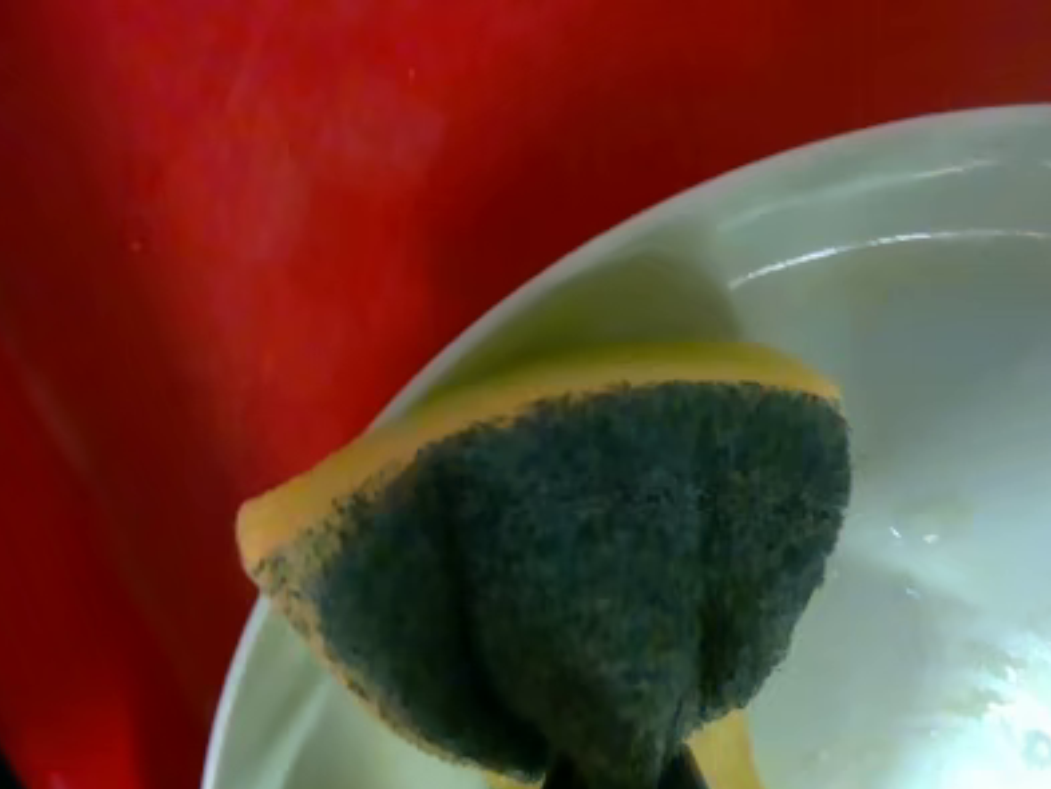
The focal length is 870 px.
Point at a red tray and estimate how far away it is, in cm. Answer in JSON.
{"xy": [159, 215], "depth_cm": 9.8}
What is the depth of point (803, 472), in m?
0.10
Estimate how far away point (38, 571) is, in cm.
10.6
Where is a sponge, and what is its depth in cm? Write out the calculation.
Pixel: (538, 562)
Edge pixels: (407, 733), (678, 348)
Size in the image = sqrt((678 - 407)^2 + (733 - 348)^2) = 471 px
Real size ≈ 5.1 cm
Depth = focal length * real size / size in the image = 870 * 5.1 / 471 = 9.4 cm
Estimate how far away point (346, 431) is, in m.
0.11
